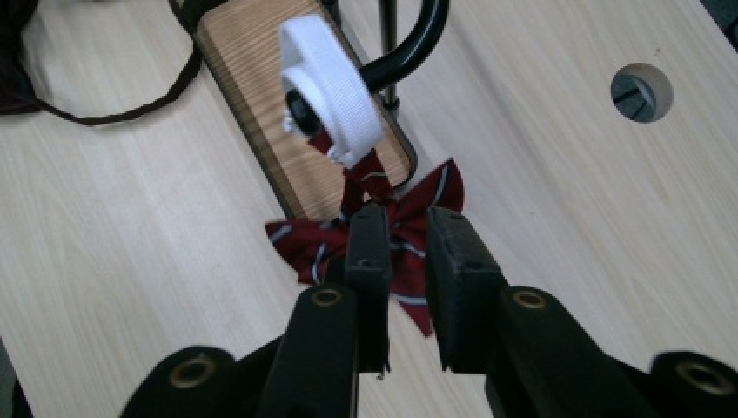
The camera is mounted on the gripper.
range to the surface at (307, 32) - 10 cm.
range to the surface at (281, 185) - 28 cm.
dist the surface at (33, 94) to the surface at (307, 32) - 31 cm.
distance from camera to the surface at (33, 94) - 29 cm.
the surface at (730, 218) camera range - 29 cm.
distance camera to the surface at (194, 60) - 29 cm.
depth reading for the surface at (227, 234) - 28 cm.
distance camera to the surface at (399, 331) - 28 cm.
